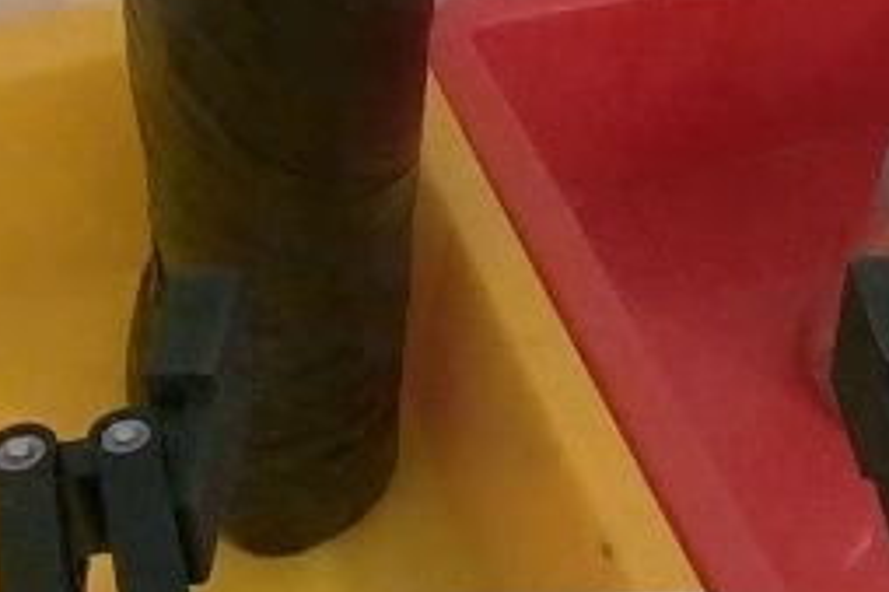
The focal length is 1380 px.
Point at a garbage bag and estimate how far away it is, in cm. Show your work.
Position in the image: (278, 131)
Opposite edges: (138, 124), (421, 124)
Size in the image = 421 - 138 = 283 px
True size ≈ 4.1 cm
Depth = focal length × true size / size in the image = 1380 × 4.1 / 283 = 20.0 cm
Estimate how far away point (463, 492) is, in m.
0.28
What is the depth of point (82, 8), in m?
0.27
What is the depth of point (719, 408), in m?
0.32
